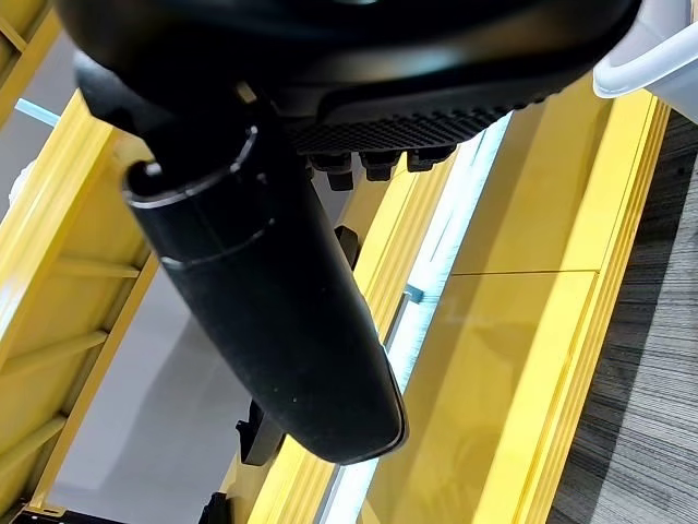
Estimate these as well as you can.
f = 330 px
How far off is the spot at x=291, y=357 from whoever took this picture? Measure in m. Roughly 0.059 meters
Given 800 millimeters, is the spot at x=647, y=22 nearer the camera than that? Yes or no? Yes
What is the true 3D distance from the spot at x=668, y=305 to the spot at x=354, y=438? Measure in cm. Roughly 82.3 centimeters
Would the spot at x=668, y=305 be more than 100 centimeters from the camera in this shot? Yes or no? No
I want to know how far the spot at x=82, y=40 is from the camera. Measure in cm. Roughly 3.5 centimeters
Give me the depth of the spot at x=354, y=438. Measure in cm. Roughly 7.4 centimeters
